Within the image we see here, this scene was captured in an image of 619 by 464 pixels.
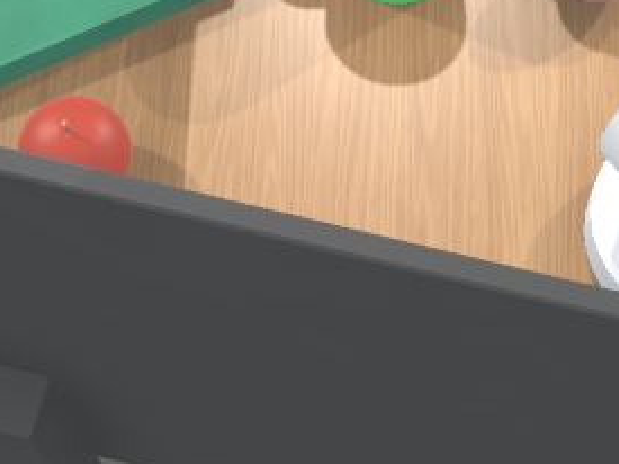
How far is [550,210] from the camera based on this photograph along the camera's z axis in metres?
0.951

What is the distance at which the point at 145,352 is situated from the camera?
56.3 centimetres

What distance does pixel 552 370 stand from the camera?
466 mm

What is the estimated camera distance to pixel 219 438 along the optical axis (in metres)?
0.660

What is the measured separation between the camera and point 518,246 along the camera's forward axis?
0.943 meters
